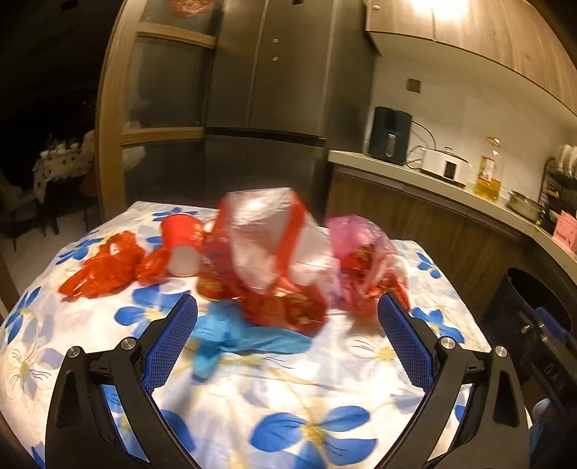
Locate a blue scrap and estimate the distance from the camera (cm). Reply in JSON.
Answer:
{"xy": [234, 339], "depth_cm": 17.6}

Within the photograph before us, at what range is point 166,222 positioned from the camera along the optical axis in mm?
294

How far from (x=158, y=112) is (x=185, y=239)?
1086 mm

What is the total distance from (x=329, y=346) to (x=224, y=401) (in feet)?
0.392

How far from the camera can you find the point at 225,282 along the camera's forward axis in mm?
218

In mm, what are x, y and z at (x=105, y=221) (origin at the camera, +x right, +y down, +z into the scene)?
(-888, -72, 823)

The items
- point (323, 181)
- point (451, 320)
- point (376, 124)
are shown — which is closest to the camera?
point (451, 320)

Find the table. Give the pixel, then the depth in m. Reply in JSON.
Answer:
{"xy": [310, 393], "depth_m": 0.159}

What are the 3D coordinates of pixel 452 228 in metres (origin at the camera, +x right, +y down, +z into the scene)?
(0.658, -0.029, 0.707)

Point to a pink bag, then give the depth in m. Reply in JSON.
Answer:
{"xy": [361, 238], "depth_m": 0.317}

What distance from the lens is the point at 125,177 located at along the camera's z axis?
0.878m

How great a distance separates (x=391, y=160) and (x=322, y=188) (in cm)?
42.1

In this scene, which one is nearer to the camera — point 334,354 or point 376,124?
point 334,354

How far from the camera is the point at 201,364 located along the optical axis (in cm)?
15.7

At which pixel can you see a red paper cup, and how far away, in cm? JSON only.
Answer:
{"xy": [182, 240], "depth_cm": 25.8}

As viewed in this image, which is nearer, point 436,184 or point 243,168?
point 436,184

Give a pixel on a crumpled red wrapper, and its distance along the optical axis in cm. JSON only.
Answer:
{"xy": [289, 307], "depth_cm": 21.9}

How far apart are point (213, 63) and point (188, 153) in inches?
22.22

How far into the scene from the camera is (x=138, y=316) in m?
0.188

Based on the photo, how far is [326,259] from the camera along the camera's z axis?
194 millimetres

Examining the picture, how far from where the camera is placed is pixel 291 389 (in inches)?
6.34

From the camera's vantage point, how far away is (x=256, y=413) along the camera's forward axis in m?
0.133
